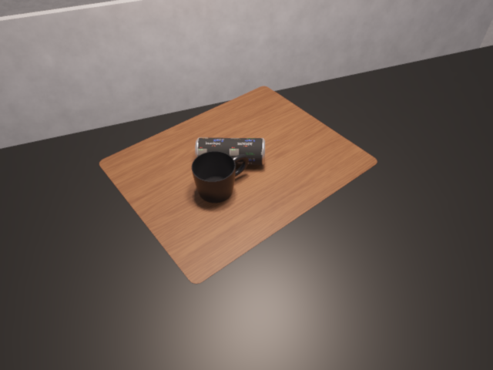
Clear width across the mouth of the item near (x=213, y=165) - 8cm
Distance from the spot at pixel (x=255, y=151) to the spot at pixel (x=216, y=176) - 9cm
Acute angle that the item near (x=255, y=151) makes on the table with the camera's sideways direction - 1 degree
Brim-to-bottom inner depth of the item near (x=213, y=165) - 6cm
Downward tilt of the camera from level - 47 degrees
